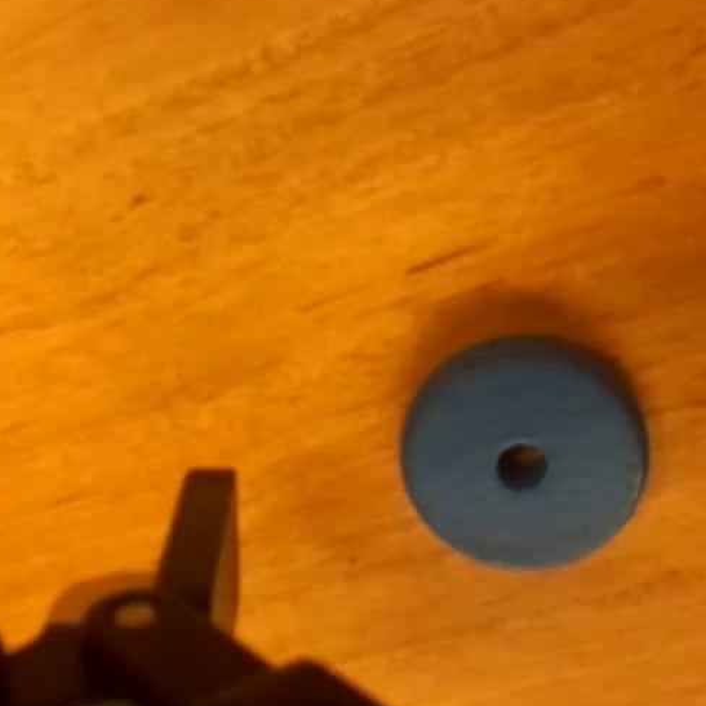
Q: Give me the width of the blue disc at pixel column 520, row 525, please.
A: 3.7 cm
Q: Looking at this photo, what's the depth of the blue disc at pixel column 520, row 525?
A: 16.7 cm
